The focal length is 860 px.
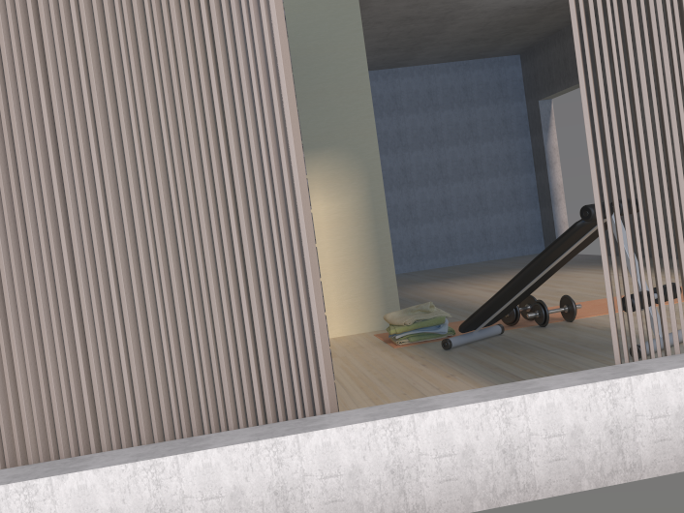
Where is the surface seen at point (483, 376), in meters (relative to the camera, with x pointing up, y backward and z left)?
(-0.58, -4.13, -0.68)

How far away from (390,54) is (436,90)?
134 centimetres

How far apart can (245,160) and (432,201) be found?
9.24 metres

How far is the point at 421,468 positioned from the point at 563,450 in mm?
427

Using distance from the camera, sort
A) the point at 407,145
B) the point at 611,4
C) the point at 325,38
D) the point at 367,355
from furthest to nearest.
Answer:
the point at 407,145 > the point at 611,4 > the point at 325,38 > the point at 367,355

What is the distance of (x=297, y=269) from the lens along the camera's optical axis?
261 cm

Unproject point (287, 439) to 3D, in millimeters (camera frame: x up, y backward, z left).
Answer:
(-511, -2407, 152)

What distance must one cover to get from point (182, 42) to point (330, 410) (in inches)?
47.2

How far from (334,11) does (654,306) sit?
13.2ft

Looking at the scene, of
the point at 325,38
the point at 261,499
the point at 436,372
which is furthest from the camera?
the point at 325,38

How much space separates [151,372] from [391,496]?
0.79 metres

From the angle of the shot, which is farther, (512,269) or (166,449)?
(512,269)

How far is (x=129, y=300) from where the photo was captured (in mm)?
2552

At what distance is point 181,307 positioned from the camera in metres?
2.57

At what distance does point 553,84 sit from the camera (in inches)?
426

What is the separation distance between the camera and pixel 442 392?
3.90 m

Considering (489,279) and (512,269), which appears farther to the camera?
(512,269)

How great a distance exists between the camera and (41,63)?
249cm

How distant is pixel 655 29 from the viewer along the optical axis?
2.75 meters

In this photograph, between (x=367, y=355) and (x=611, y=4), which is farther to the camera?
(x=611, y=4)

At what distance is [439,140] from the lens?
38.3ft

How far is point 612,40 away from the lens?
8.97ft

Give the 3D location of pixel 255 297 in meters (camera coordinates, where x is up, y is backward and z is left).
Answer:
(-0.12, -2.59, 0.26)
